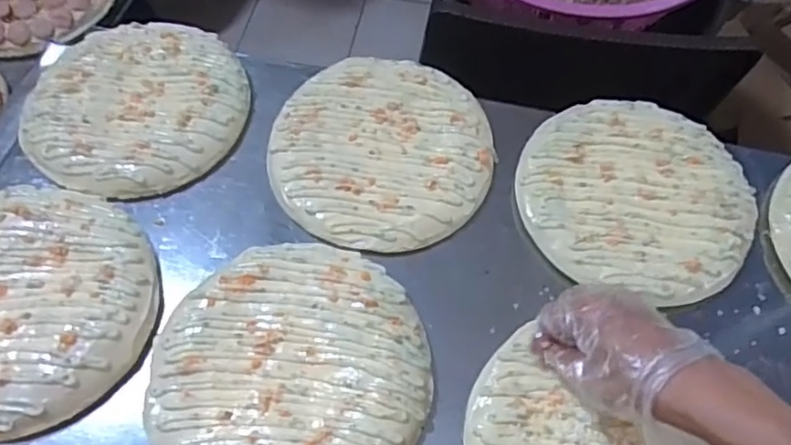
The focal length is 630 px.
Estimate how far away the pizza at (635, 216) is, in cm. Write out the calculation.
Edge pixels: (516, 203), (757, 204)
True size ≈ 21.4 cm
Size in pixels = √((757 - 516)² + (204 - 203)²) = 241 px
Depth = focal length × true size / size in pixels = 630 × 21.4 / 241 = 55.9 cm
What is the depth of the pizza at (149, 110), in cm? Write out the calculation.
Edge pixels: (21, 110), (249, 110)
True size ≈ 21.4 cm
Size in pixels = 249 - 21 = 228 px
Depth = focal length × true size / size in pixels = 630 × 21.4 / 228 = 59.1 cm
